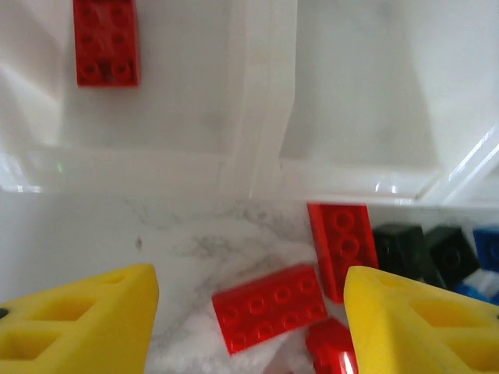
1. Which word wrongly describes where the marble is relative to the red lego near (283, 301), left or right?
right
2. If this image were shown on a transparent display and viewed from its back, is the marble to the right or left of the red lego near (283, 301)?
right
